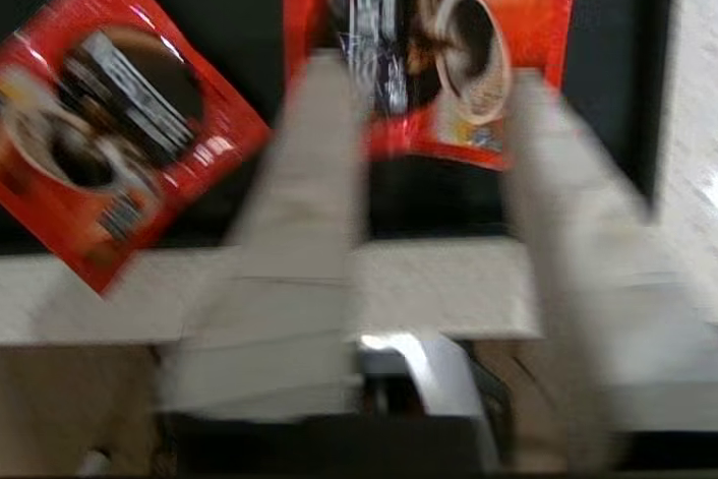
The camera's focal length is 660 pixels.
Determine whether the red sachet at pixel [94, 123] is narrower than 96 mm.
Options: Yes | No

Yes

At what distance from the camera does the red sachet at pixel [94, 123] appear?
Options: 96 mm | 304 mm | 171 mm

171 mm

